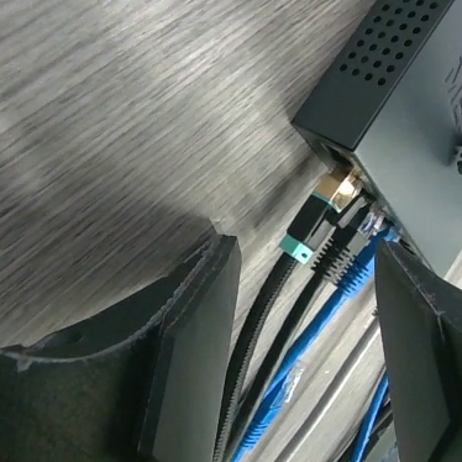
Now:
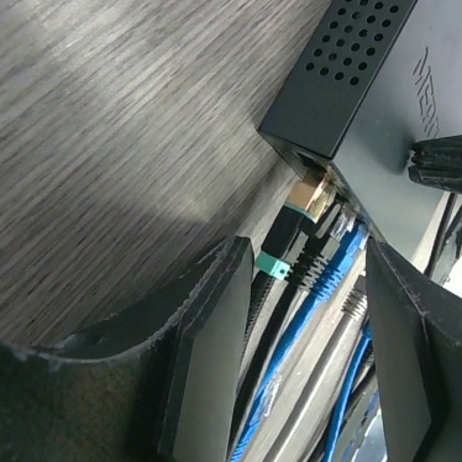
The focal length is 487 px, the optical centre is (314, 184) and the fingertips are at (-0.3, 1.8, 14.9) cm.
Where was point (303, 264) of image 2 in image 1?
[329, 256]
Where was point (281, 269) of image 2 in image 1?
[302, 253]
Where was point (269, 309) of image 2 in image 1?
[293, 295]
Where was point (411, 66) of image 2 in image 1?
[443, 73]
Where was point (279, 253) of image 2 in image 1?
[302, 237]
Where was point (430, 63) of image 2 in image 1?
out of view
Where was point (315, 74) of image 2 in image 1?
[347, 74]
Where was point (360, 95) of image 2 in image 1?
[385, 94]
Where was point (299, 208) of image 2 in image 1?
[325, 197]
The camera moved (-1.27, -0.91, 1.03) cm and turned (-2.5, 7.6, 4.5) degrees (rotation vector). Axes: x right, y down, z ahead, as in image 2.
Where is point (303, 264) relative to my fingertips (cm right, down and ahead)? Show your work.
Match in image 1: (329, 256)
Lens distortion: small
Without the rotation = (329, 256) rotated by (2.5, -7.6, -4.5) degrees = (269, 236)
Parallax in x = 269 − 303 = -34 px
Pixels from centre = 269 − 314 = -45 px
Depth = (focal length × move right − pixels from centre × move ahead) / parallax = (487 × (-1.27) − (-45) × 1.03) / (-34) = (-618.49 − (-46.35)) / (-34) = -572.14 / (-34) = 16.8 cm
Right of the camera = (x − centre x) × depth / focal length = (303 − 314) × 16.8 / 487 = -0.4 cm
Down from the camera = (y − centre y) × depth / focal length = (264 − 184) × 16.8 / 487 = 2.8 cm
Offset = (right, down, depth) − fingertips = (-0.4, 2.8, 16.8) − (-0.3, 1.8, 14.9) = (-0.1, 1.0, 1.9) cm
Between the fingers? no
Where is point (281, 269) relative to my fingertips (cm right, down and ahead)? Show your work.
Match in image 1: (302, 253)
Lens distortion: small
Without the rotation = (302, 253) rotated by (2.5, -7.6, -4.5) degrees = (242, 235)
Parallax in x = 242 − 281 = -39 px
Pixels from centre = 242 − 314 = -72 px
Depth = (focal length × move right − pixels from centre × move ahead) / parallax = (487 × (-1.27) − (-72) × 1.03) / (-39) = (-618.49 − (-74.16)) / (-39) = -544.33 / (-39) = 14.0 cm
Right of the camera = (x − centre x) × depth / focal length = (281 − 314) × 14.0 / 487 = -0.9 cm
Down from the camera = (y − centre y) × depth / focal length = (269 − 184) × 14.0 / 487 = 2.4 cm
Offset = (right, down, depth) − fingertips = (-0.9, 2.4, 14.0) − (-0.3, 1.8, 14.9) = (-0.6, 0.6, -0.9) cm
Between the fingers? yes
